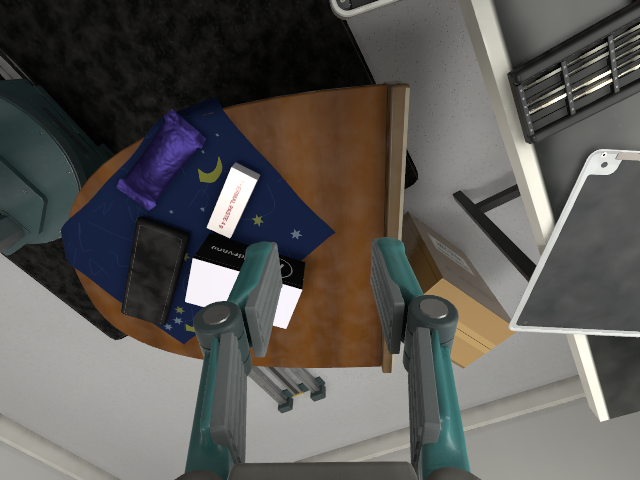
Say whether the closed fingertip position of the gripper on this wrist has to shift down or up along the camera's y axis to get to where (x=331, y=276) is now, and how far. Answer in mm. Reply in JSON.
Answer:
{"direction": "down", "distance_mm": 57}

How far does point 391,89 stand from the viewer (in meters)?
0.46

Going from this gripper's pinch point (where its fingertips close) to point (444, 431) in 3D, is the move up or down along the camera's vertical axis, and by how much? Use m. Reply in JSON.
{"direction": "down", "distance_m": 0.025}

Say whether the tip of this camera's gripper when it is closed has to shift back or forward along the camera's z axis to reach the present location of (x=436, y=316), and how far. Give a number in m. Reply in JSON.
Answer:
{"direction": "back", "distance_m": 0.041}

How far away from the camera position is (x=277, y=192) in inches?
21.89

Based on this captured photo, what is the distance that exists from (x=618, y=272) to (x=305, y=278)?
0.47 m

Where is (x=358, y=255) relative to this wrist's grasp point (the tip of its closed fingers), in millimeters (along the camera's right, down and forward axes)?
(73, 13, 483)

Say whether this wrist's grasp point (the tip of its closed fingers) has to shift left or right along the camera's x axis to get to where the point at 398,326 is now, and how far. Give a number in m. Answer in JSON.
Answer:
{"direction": "right", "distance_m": 0.024}

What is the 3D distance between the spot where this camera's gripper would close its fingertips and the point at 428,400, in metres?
0.07

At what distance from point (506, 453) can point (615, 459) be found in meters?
0.39

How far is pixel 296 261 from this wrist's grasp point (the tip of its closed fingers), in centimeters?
48.5

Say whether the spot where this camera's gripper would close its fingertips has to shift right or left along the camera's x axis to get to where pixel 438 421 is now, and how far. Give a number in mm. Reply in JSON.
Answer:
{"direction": "right", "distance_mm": 23}

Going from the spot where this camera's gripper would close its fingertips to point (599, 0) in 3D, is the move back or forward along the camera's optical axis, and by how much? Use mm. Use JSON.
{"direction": "forward", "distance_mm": 98}

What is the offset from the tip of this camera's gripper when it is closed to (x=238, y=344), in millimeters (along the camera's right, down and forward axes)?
(-28, 16, -33)

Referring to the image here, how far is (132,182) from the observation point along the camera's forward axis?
54.2 cm

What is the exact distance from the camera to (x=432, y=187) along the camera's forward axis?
42.97 inches

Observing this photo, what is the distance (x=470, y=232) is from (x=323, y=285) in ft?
2.51

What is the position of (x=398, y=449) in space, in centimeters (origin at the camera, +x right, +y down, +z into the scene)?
(42.9, 114.4, 173.8)

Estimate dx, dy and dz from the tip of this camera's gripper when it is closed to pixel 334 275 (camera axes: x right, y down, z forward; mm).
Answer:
(27, 55, 508)

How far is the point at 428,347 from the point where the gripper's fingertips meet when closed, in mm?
57
